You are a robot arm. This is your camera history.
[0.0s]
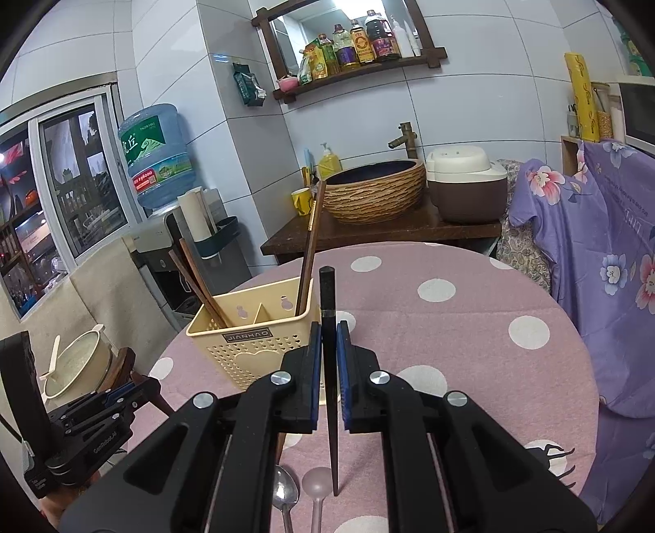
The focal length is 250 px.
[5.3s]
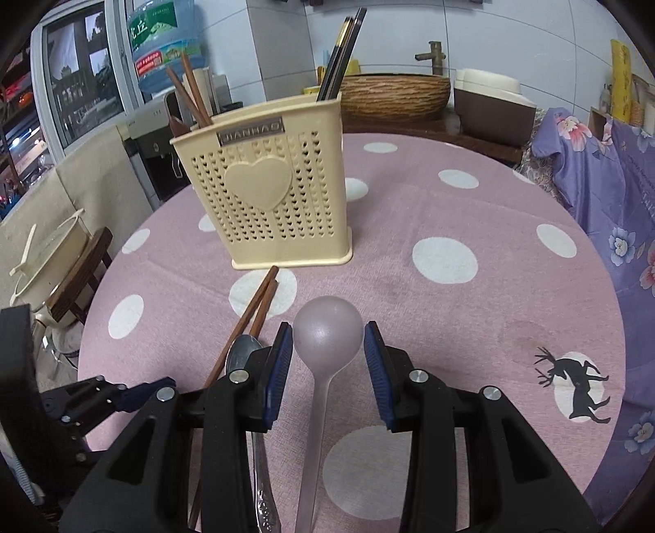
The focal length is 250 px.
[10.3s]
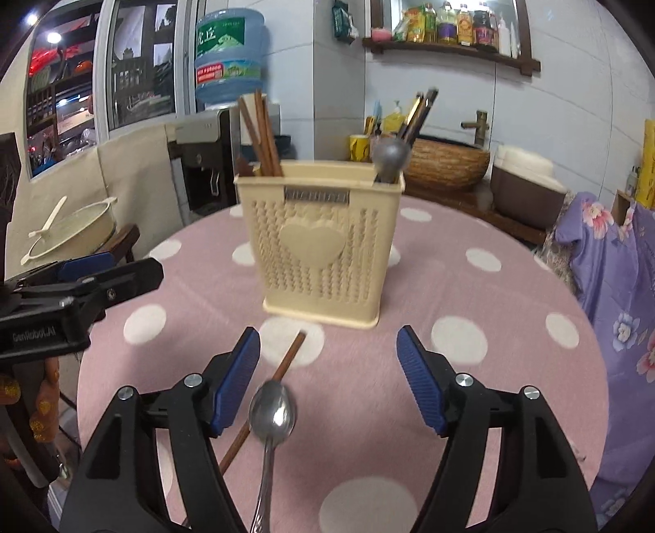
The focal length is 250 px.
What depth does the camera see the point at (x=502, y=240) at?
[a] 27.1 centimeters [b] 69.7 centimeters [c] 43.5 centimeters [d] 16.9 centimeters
[c]
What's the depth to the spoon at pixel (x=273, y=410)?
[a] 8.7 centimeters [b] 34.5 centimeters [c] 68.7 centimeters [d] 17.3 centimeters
[d]
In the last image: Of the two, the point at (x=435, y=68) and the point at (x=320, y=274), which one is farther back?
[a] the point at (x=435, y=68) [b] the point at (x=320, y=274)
[a]
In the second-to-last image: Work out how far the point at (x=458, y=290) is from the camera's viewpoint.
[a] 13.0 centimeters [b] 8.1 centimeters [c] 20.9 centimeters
[c]
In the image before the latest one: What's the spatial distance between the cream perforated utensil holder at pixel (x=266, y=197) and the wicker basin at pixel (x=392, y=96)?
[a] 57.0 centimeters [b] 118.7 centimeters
[a]
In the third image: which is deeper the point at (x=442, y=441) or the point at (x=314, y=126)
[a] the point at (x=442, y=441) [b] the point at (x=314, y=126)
[b]
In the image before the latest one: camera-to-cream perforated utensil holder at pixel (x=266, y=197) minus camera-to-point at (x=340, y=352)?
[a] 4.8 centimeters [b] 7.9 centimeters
[b]
